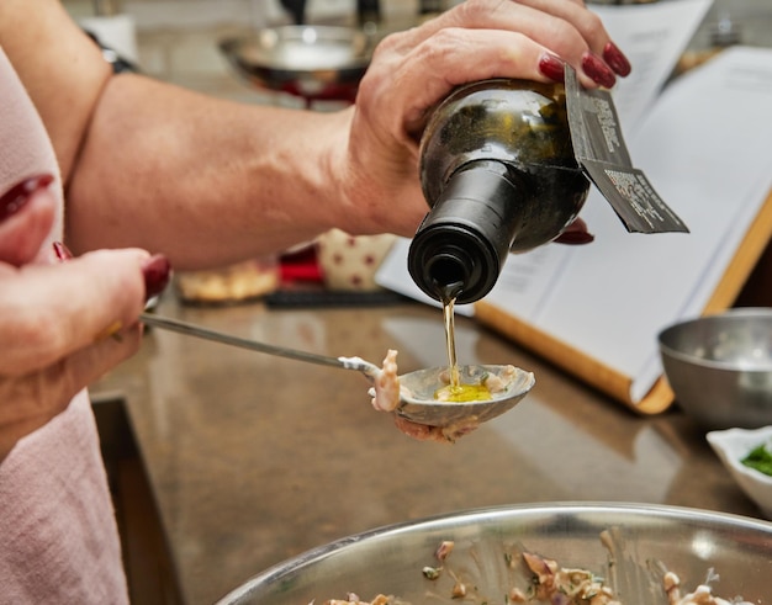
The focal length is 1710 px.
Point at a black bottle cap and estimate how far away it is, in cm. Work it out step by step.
Location: (466, 233)
Edges: (435, 298), (500, 163)
Span in the image = √((500 - 435)² + (298 - 163)²) = 150 px
True span ≈ 5.0 cm
Depth = focal length · true span / span in the image = 1710 · 5.0 / 150 = 57.0 cm
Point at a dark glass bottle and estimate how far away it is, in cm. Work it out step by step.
Location: (492, 185)
Edges: (440, 301), (537, 84)
Span in the image = √((537 - 440)² + (301 - 84)²) = 238 px
True span ≈ 8.7 cm
Depth = focal length · true span / span in the image = 1710 · 8.7 / 238 = 62.5 cm
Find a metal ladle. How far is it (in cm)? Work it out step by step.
Location: (410, 380)
Edges: (139, 317), (513, 406)
Span in the image = √((513 - 139)² + (406 - 317)²) = 384 px
True span ≈ 13.7 cm
Depth = focal length · true span / span in the image = 1710 · 13.7 / 384 = 61.0 cm
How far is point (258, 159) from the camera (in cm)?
87.0
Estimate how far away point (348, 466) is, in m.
0.889
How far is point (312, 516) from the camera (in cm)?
81.7
